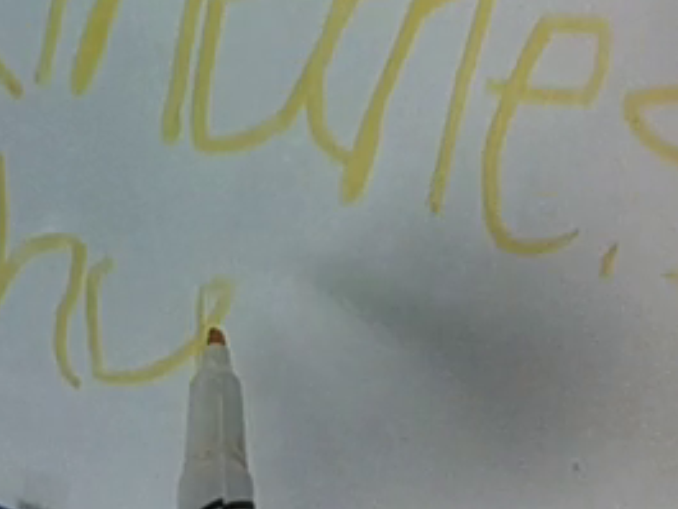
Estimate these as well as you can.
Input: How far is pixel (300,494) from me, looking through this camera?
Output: The depth is 202 millimeters.
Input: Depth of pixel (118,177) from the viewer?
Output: Roughly 168 millimeters from the viewpoint.
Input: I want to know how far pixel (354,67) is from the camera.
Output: Estimated at 154 millimeters.
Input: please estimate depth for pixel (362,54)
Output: 153 millimeters.
